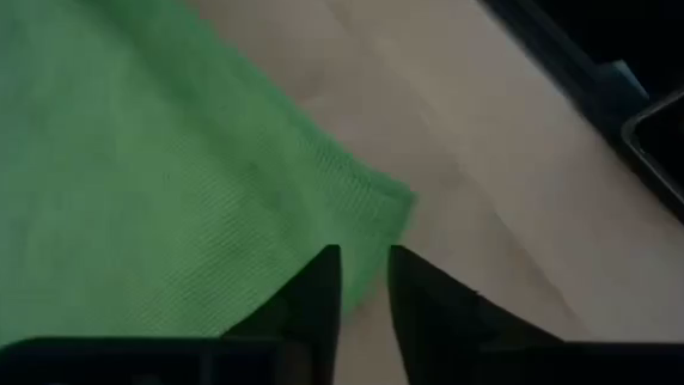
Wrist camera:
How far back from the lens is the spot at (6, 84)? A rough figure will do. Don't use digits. fifteen centimetres
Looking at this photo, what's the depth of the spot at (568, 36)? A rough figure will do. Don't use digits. sixteen centimetres
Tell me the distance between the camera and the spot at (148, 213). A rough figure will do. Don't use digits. fourteen centimetres
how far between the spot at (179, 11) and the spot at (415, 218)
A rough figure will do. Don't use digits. thirteen centimetres
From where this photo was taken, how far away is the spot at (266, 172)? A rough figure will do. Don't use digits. fourteen centimetres
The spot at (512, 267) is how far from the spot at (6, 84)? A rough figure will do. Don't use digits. twenty-one centimetres
